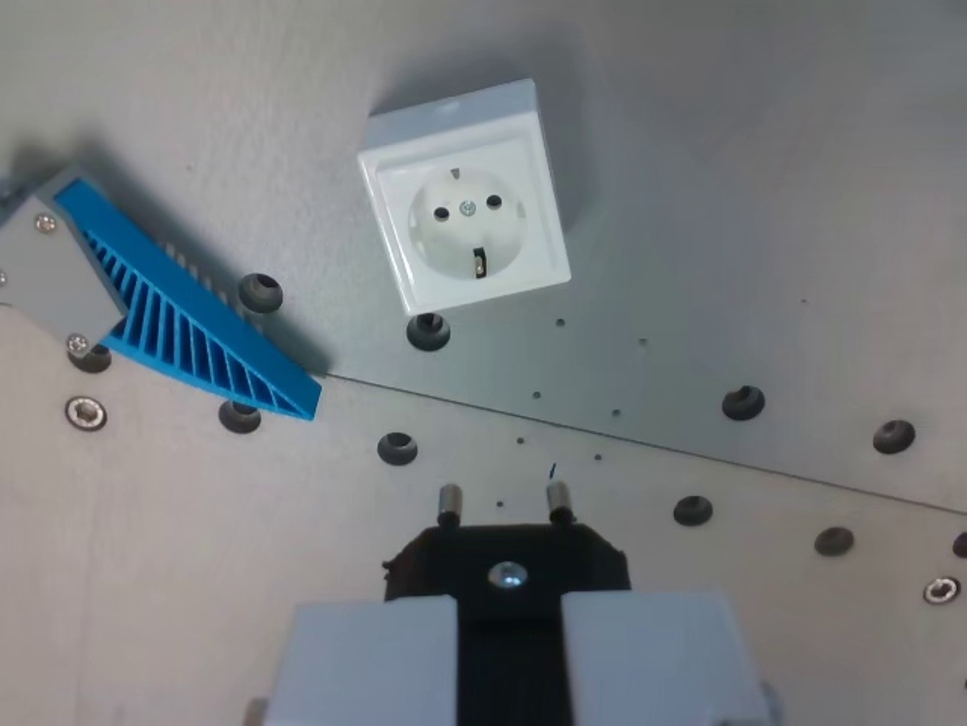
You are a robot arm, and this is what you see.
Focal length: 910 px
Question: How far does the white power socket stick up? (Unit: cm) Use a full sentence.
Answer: The white power socket stands 5.0 centimeters high.

